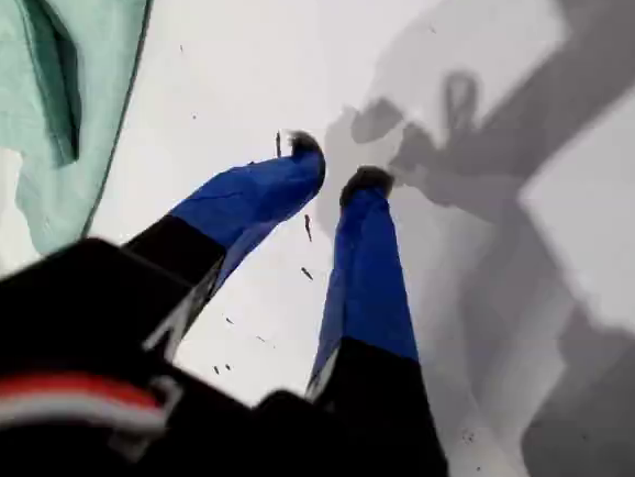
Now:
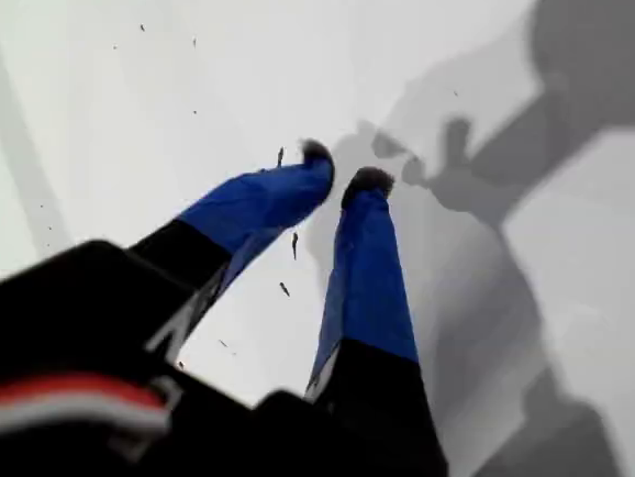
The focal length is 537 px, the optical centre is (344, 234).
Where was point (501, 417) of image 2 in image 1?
[540, 366]
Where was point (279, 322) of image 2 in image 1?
[308, 310]
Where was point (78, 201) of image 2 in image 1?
[115, 229]
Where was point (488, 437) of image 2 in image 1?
[531, 391]
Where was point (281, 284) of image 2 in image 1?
[303, 268]
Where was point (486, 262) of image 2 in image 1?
[492, 201]
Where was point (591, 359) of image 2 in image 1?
[622, 284]
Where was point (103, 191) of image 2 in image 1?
[134, 215]
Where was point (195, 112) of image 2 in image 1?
[196, 117]
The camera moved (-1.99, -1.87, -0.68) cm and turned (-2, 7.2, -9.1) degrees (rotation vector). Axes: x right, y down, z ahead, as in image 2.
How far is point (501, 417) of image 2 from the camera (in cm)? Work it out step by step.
Match in image 1: (540, 366)
Lens distortion: small
Without the rotation = (540, 366) rotated by (2, -7.2, 9.1) degrees = (445, 365)
Shift in x = 445 - 501 = -56 px
Pixels from centre = 445 - 344 = 101 px
Depth = (focal length * move right - pixels from centre * move ahead) / shift = (537 * (-1.99) - 101 * (-0.68)) / (-56) = (-1068.63 - (-68.68)) / (-56) = -999.95 / (-56) = 17.9 cm
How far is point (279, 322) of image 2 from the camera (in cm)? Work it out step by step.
Match in image 1: (308, 310)
Lens distortion: small
Without the rotation = (308, 310) rotated by (2, -7.2, 9.1) degrees = (230, 280)
Shift in x = 230 - 279 = -49 px
Pixels from centre = 230 - 344 = -114 px
Depth = (focal length * move right - pixels from centre * move ahead) / shift = (537 * (-1.99) - (-114) * (-0.68)) / (-49) = (-1068.63 - 77.52) / (-49) = -1146.15 / (-49) = 23.4 cm
